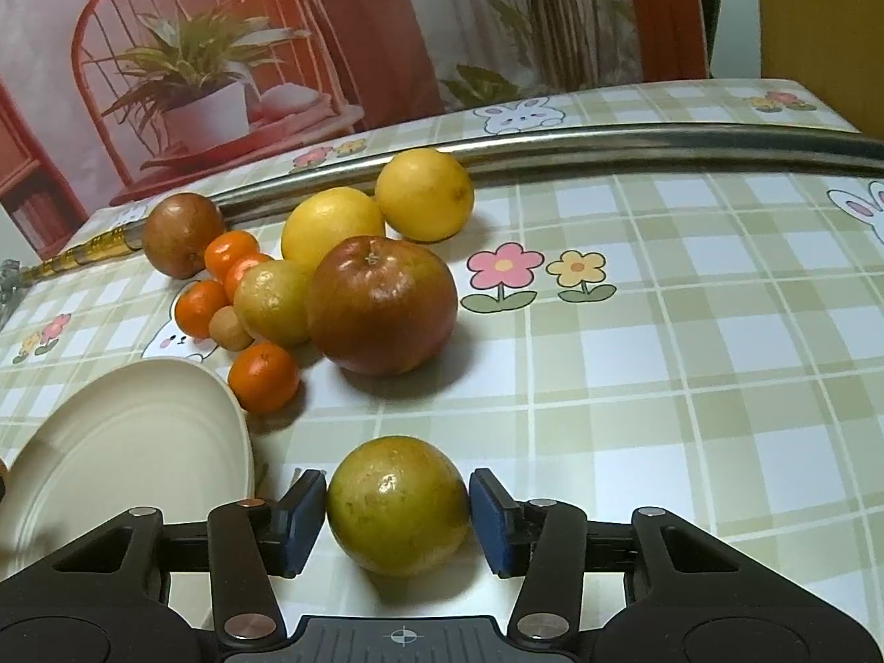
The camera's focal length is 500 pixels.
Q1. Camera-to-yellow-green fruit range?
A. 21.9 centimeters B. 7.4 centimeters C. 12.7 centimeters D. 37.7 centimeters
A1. C.

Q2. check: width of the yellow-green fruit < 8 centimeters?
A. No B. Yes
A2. B.

